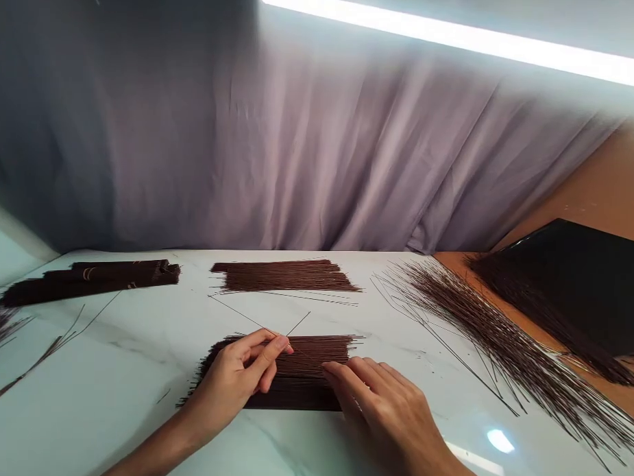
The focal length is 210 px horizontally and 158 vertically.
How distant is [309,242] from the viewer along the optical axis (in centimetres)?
61.9

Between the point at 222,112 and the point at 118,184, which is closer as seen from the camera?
the point at 222,112

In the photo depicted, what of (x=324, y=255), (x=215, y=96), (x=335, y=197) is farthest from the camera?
(x=324, y=255)

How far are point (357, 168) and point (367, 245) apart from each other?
296 mm

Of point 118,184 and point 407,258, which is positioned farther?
point 407,258

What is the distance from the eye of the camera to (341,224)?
0.63 metres

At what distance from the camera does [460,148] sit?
0.45 m

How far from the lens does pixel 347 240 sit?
24.38 inches

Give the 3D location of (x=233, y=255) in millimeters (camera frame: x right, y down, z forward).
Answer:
(-233, 64, 577)

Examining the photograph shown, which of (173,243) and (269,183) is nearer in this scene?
(269,183)

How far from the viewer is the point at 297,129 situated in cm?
42.4

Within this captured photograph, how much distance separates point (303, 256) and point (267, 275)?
135 mm

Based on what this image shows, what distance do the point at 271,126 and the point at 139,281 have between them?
1.626 feet

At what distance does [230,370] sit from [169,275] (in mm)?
331

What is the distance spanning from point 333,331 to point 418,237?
16.48 inches

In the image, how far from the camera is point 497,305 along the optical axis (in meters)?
0.48

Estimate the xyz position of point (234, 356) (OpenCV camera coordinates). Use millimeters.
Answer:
(-91, 173, 231)

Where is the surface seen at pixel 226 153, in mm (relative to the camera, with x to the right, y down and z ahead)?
(-175, -219, 388)

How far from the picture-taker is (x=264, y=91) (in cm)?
32.6

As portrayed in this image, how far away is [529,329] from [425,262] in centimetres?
23.5

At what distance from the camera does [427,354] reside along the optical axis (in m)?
0.37

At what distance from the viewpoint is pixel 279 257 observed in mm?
575

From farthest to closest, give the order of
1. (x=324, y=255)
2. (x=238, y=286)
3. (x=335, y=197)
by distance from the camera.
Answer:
1. (x=324, y=255)
2. (x=335, y=197)
3. (x=238, y=286)
